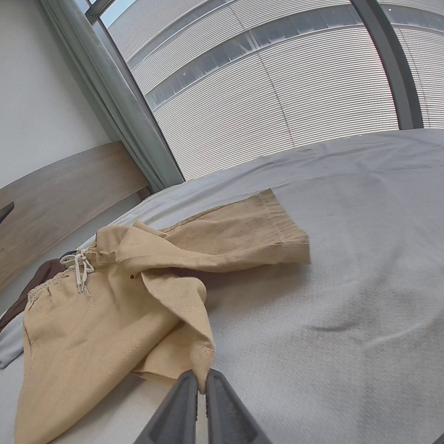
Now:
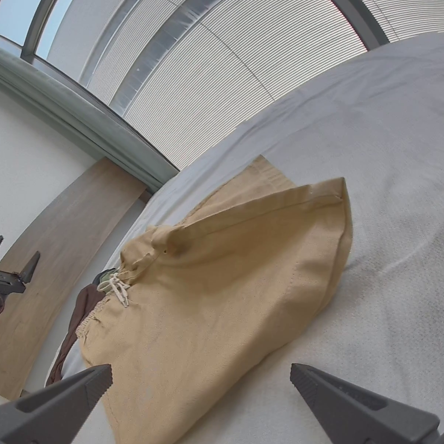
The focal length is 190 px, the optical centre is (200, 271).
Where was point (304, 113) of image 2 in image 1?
[323, 165]
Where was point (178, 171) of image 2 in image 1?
[183, 181]
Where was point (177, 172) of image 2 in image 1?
[182, 181]
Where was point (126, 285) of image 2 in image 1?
[90, 268]
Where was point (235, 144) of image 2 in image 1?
[247, 173]
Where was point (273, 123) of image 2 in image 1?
[290, 166]
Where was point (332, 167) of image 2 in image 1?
[339, 221]
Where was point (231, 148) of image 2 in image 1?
[242, 176]
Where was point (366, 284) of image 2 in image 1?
[350, 352]
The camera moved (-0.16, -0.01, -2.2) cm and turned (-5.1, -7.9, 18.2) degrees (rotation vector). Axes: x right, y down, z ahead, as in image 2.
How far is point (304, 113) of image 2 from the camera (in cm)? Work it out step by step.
In image 1: (323, 165)
Lens distortion: too large to triangulate
Depth by eye ≈ 30.1 cm
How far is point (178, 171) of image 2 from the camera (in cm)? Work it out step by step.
In image 1: (183, 181)
Lens distortion: too large to triangulate
Depth by eye ≈ 118.5 cm
